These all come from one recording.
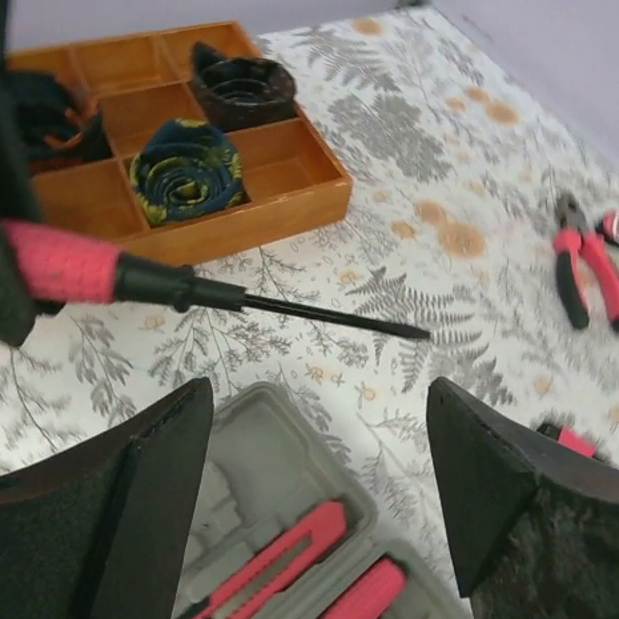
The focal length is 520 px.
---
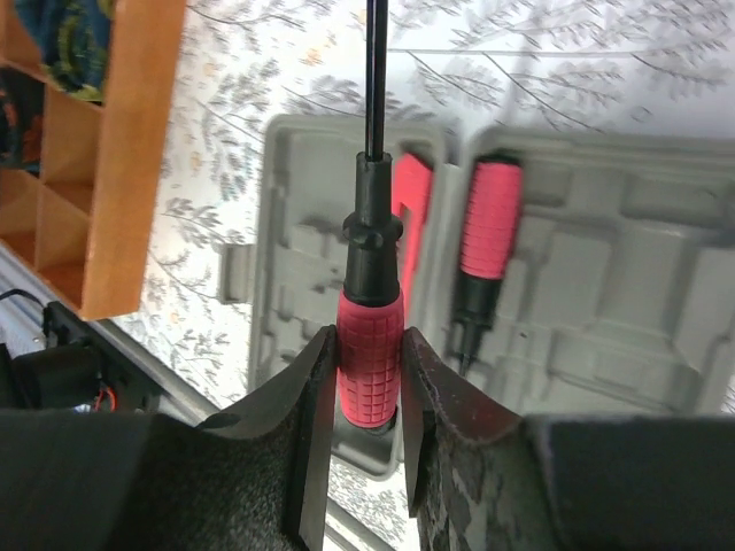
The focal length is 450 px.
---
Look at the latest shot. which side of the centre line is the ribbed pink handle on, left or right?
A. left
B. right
B

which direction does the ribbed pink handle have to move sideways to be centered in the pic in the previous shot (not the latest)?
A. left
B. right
B

